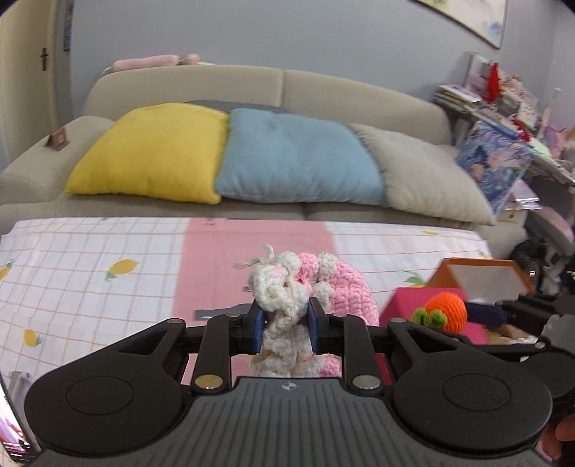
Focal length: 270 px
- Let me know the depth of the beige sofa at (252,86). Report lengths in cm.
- It's 103.2 centimetres away.
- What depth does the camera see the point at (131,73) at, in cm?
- It's 91.0 centimetres away.
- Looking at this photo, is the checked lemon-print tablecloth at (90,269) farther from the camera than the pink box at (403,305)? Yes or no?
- Yes.
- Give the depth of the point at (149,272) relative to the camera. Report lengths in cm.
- I'd say 40.5 centimetres.
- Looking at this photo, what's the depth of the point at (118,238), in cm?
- It's 44.9 centimetres away.
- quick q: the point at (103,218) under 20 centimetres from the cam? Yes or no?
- No.
